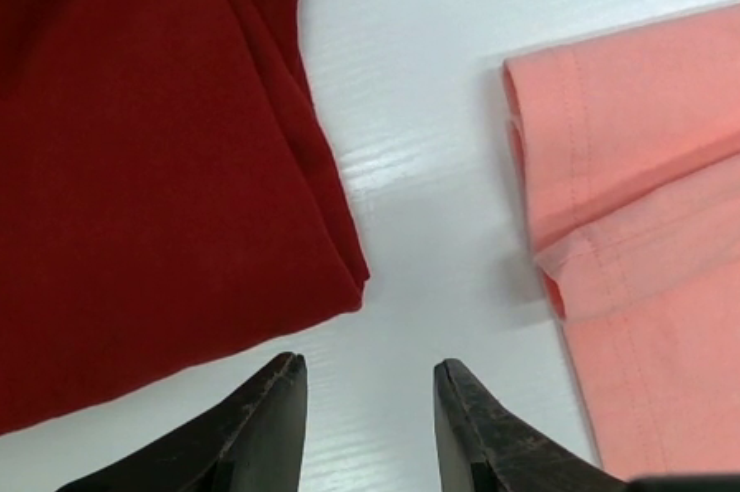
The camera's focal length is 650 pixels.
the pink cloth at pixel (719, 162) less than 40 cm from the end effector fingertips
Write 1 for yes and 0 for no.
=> 1
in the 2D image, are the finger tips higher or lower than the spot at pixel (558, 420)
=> higher
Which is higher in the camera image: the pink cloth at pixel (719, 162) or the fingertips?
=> the pink cloth at pixel (719, 162)
